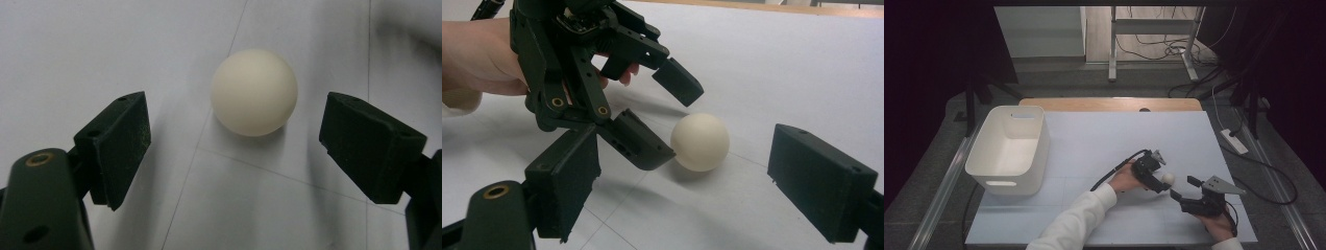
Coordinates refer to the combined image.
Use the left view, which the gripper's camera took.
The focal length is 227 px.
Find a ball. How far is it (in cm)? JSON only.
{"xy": [254, 92], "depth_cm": 8.9}
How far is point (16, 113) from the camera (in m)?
0.105
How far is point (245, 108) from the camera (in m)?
0.092
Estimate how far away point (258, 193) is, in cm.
11.0
